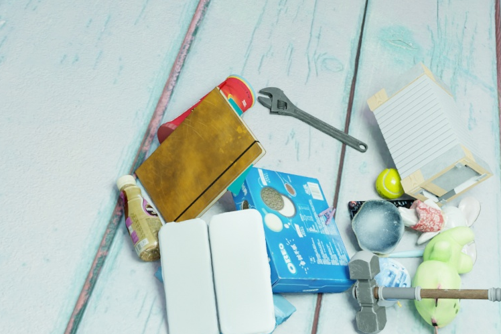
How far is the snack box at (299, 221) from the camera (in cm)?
113.2
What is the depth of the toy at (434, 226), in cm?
126.6
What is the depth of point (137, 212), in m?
1.069
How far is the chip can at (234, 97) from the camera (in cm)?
124.7
